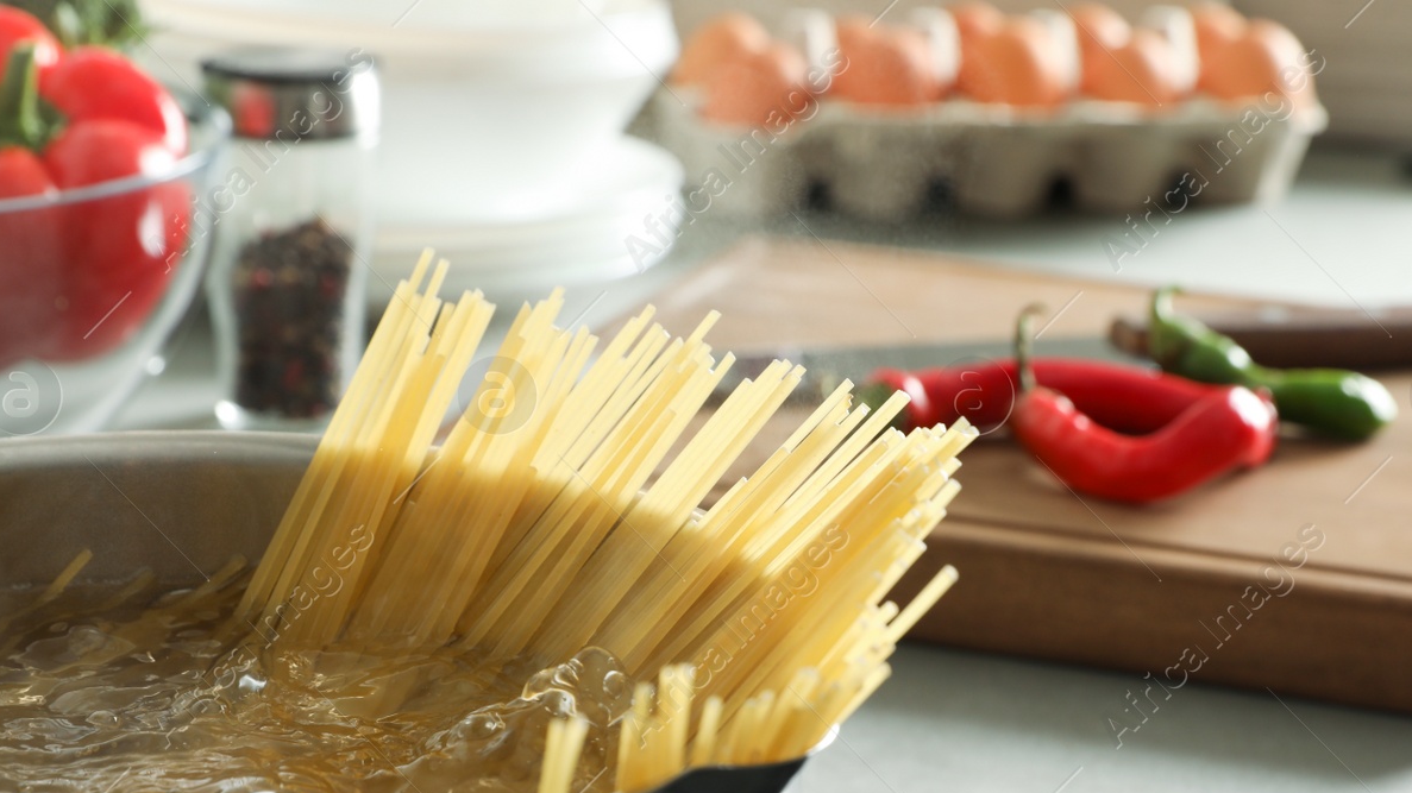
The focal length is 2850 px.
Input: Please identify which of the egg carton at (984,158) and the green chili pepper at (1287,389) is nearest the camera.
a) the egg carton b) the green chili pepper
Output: b) the green chili pepper
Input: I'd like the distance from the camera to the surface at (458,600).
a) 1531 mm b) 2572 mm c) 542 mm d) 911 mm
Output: c) 542 mm
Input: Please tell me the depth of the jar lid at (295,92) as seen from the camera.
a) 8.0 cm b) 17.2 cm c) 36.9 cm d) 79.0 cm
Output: d) 79.0 cm
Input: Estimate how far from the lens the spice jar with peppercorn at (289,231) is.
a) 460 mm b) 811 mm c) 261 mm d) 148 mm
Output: b) 811 mm
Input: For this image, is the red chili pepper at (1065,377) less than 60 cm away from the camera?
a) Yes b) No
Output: b) No
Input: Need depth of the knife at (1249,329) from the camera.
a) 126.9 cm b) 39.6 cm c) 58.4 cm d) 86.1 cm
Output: d) 86.1 cm
